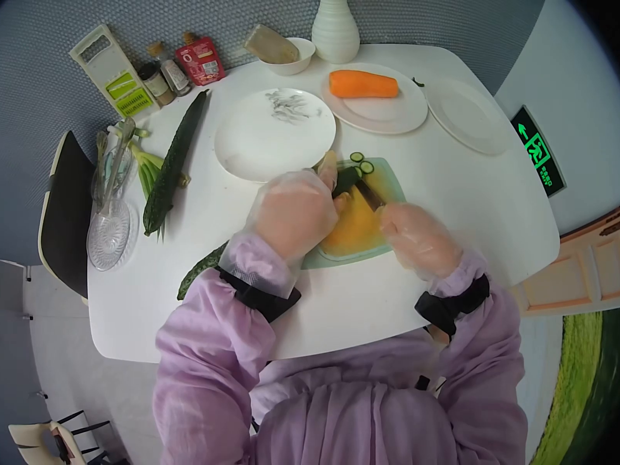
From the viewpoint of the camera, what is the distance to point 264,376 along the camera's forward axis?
0.409 metres

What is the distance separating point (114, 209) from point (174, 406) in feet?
1.315

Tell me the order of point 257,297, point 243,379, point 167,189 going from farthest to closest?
point 167,189 > point 243,379 > point 257,297

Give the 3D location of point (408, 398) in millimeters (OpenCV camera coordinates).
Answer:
(129, 203, 227)

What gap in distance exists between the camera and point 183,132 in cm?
37.1

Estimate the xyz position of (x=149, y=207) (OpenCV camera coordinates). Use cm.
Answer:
(-24.3, -3.9, 30.5)

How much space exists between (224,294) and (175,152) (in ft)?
0.927

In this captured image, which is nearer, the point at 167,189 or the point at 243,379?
the point at 243,379

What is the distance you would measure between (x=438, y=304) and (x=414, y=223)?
0.101 meters

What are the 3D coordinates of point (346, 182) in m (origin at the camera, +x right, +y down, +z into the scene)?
(0.049, -0.067, 0.312)

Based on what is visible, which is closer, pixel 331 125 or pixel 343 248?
pixel 343 248

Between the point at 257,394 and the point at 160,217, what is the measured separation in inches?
14.75

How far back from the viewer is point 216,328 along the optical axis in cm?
22.7

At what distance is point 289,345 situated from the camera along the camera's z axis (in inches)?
11.17

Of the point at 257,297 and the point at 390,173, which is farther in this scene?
the point at 390,173

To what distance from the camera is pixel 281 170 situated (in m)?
0.349

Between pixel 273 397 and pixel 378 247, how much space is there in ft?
1.122

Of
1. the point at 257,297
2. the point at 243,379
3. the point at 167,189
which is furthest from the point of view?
the point at 167,189

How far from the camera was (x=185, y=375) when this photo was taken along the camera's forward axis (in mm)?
198

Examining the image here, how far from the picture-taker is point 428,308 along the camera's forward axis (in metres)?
0.250

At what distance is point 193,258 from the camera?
340 millimetres

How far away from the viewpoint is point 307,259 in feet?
1.030

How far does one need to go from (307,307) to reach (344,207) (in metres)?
0.139
